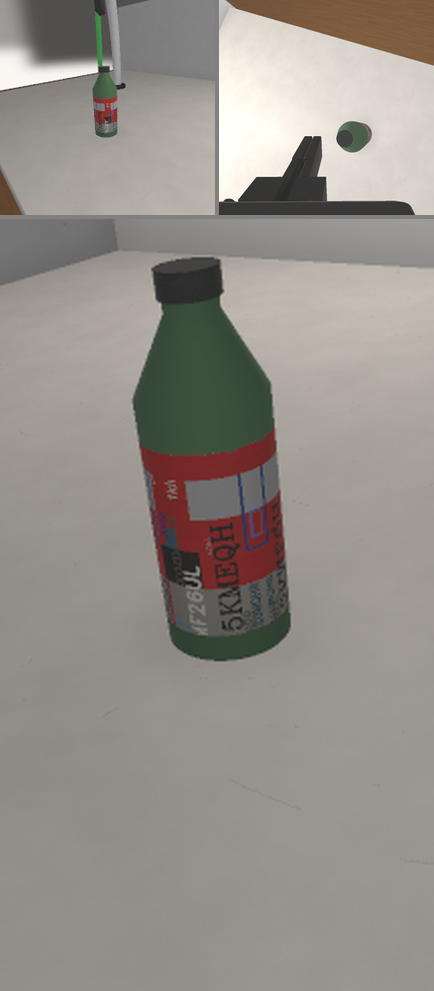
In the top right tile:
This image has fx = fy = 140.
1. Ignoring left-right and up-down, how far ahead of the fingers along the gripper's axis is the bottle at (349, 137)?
10.5 cm
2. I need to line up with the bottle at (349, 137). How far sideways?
3.6 cm right
